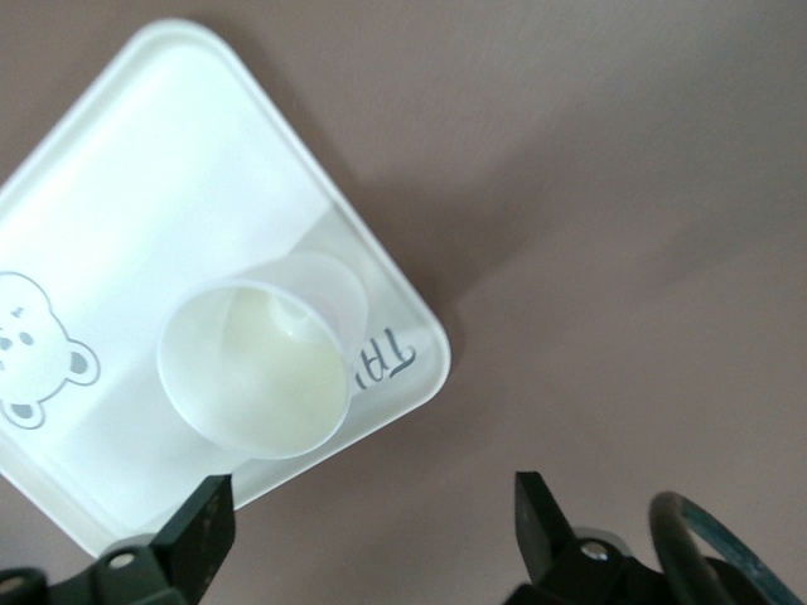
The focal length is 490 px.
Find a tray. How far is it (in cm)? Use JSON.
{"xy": [174, 182], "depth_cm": 24.5}
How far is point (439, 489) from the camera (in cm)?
29.4
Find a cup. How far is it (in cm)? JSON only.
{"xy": [279, 318], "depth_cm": 26.3}
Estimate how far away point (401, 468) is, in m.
0.293
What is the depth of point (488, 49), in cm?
21.0
